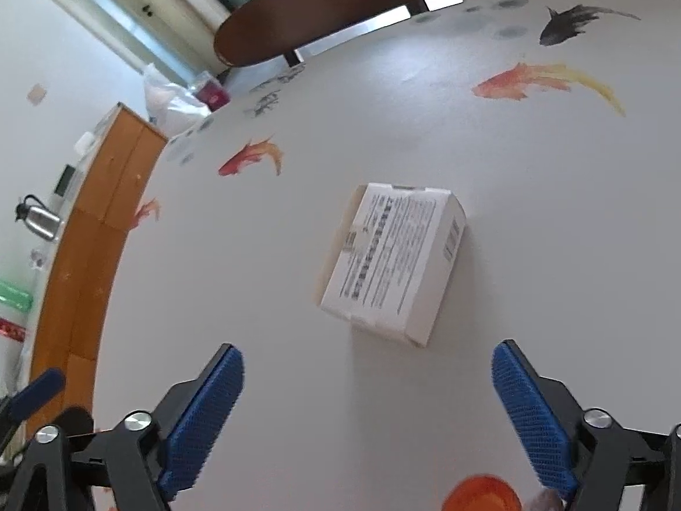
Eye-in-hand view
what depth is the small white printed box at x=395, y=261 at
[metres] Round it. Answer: Somewhere near 0.22m.
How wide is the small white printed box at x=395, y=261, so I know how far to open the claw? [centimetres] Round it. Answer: Approximately 8cm.
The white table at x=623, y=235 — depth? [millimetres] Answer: Roughly 193mm.
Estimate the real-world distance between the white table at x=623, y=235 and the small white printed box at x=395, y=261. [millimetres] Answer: Straight line: 156mm.
